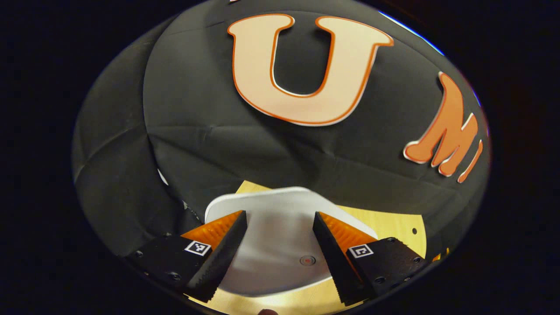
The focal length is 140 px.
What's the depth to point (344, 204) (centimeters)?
52.7 centimeters.
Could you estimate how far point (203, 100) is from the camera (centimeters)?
30.0 centimeters.
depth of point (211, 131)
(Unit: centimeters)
36.8 centimeters.
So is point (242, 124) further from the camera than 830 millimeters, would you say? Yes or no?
No.
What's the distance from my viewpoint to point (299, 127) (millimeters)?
312 millimeters.
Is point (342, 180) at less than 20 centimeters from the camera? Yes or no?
No.
